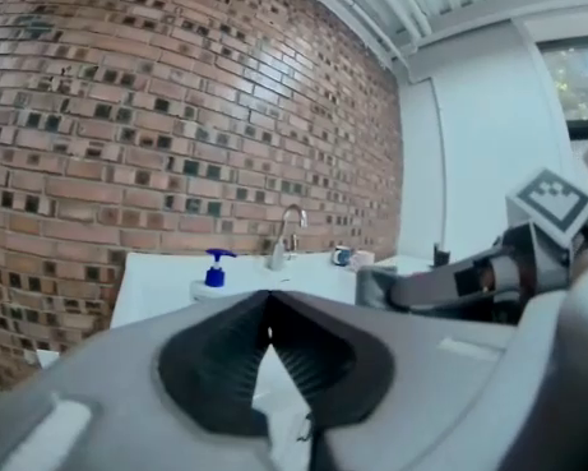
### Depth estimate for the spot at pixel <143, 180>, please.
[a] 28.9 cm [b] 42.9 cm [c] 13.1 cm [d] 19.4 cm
[b]

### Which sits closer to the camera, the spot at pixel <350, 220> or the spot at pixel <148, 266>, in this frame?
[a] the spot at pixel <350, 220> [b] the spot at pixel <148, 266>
[b]

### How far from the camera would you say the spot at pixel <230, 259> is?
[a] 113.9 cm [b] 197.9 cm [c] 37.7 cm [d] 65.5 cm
[d]

